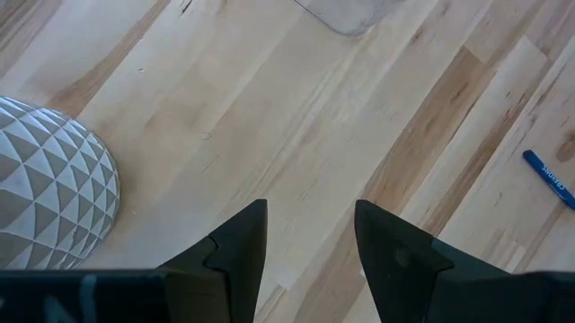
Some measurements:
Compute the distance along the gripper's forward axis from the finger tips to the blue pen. ~168 millimetres
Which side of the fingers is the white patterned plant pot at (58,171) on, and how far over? left by 130 millimetres
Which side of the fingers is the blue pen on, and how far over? right by 239 millimetres
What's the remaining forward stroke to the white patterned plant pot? ~43 millimetres
